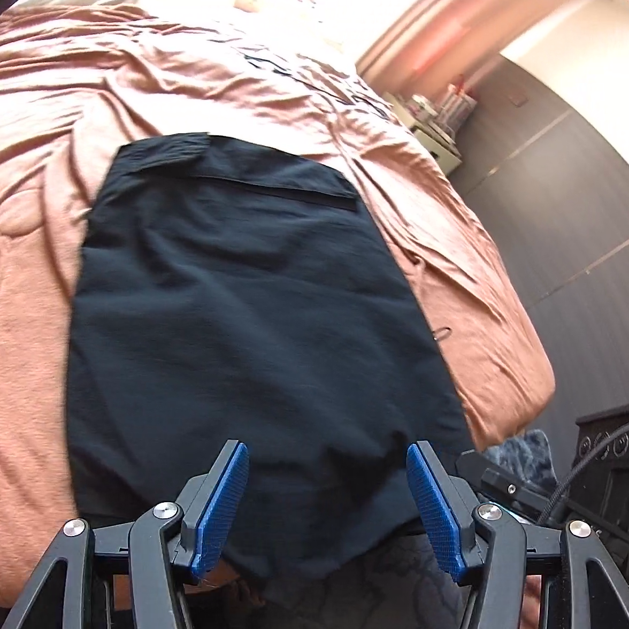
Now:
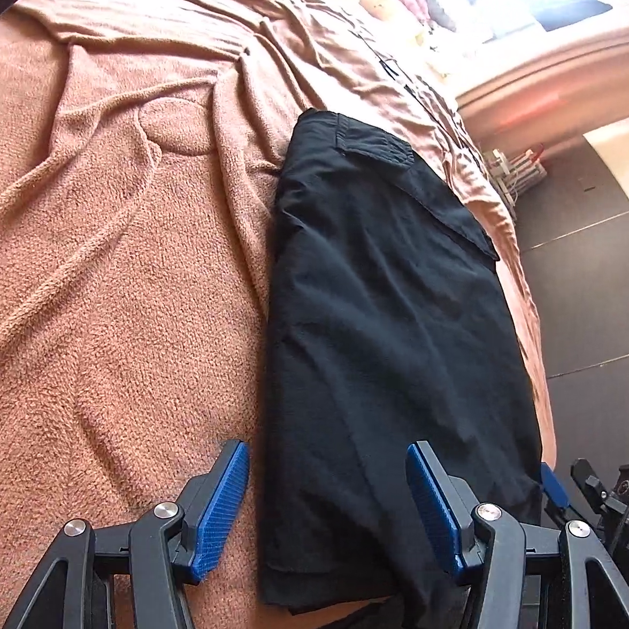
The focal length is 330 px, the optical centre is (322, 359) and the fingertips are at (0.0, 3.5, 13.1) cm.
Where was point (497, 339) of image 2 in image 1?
[348, 278]
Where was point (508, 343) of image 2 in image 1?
[370, 278]
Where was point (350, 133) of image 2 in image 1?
[146, 152]
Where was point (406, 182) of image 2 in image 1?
[206, 168]
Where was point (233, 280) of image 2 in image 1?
[62, 309]
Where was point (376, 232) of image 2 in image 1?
[161, 225]
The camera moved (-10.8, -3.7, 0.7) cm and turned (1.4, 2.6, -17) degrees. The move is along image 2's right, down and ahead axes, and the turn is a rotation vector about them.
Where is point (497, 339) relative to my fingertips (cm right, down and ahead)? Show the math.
Same point in image 1: (348, 278)
Lens distortion: too large to triangulate
Estimated depth ≈ 24.9 cm
Right of the camera ≈ 14.7 cm
Down from the camera ≈ -1.7 cm
Offset = (right, down, depth) − fingertips = (14.7, -1.7, 24.9) − (0.0, 3.5, 13.1) = (14.7, -5.2, 11.8) cm
Is that point where the fingertips would close? no
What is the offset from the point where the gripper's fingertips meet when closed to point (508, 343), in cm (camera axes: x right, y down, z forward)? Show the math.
Same point in image 1: (370, 278)
Lens distortion: too large to triangulate
Estimated depth ≈ 25.5 cm
Right of the camera ≈ 16.2 cm
Down from the camera ≈ -1.5 cm
Offset = (right, down, depth) − fingertips = (16.2, -1.5, 25.5) − (0.0, 3.5, 13.1) = (16.2, -5.0, 12.4) cm
Is that point where the fingertips would close? no
